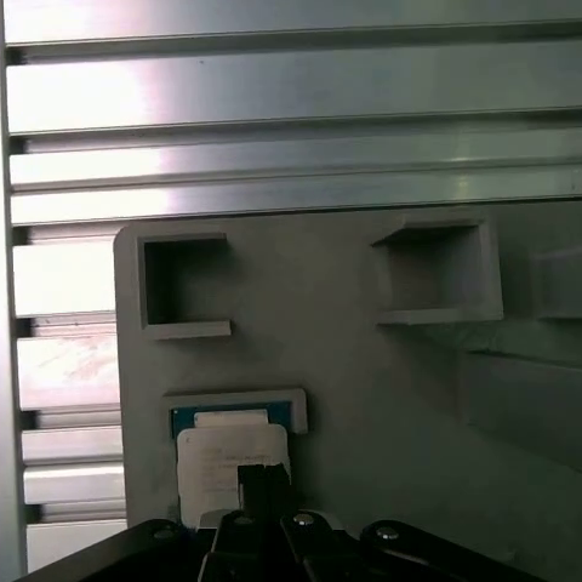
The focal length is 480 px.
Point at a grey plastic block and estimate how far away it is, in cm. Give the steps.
Location: (577, 281)
Edges: (578, 247), (578, 317)
Apparent size = 317 − 247 = 70 px
Physical size ≈ 2.6 cm
Distance = focal length × physical size ÷ apparent size = 480 × 2.6 ÷ 70 = 17.8 cm
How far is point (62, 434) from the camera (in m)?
0.21
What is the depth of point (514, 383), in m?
0.17
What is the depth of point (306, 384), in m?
0.20
